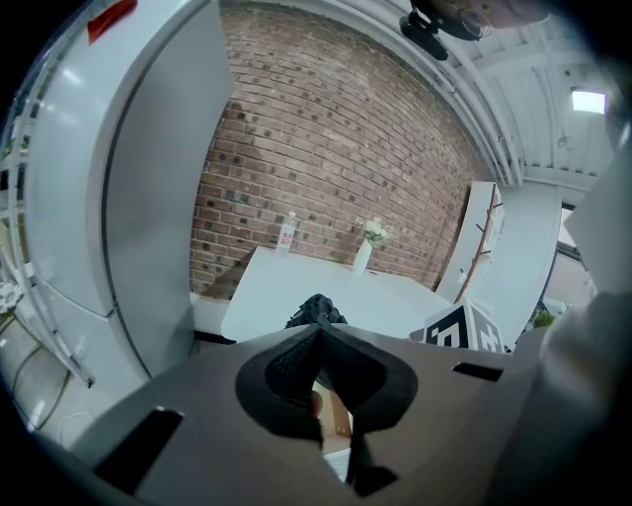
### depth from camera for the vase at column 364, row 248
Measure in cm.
77.9 centimetres

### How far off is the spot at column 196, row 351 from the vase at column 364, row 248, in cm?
121.1 centimetres

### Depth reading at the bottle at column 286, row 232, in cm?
67.1 centimetres

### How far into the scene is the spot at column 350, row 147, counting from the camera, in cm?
72.7 centimetres

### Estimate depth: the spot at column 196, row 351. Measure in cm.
68.3 centimetres

